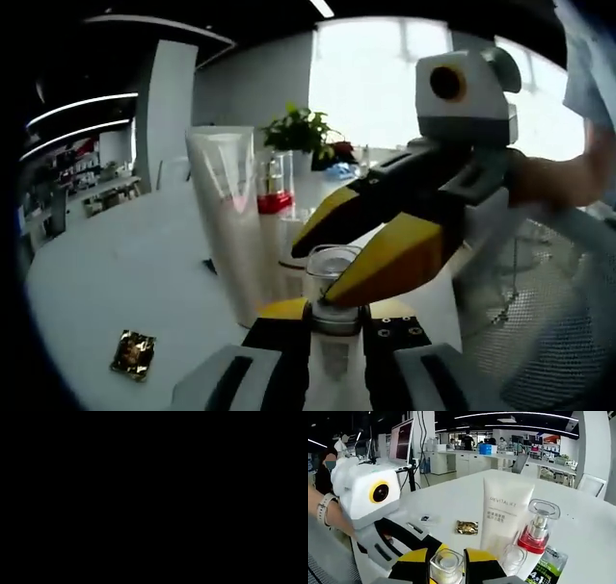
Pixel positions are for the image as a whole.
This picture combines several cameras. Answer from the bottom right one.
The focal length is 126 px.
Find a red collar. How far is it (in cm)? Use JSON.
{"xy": [532, 543], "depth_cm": 10.6}
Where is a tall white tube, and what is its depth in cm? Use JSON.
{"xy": [504, 514], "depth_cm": 13.2}
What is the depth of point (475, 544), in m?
0.281
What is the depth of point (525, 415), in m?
3.603
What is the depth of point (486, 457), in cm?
260.4
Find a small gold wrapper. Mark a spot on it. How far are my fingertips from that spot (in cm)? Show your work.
Where the fingertips would meet: at (458, 544), depth ≈ 12.8 cm
Small gold wrapper: at (467, 527), depth ≈ 34.3 cm
Forward = object depth - fingertip depth = 34.3 - 12.8 = 21.5 cm
Right of the fingertips ≈ 4.4 cm
Down from the fingertips ≈ 4.2 cm
Distance = √(forward² + right² + down²) = √(21.5² + 4.4² + 4.2²) = 22.3 cm
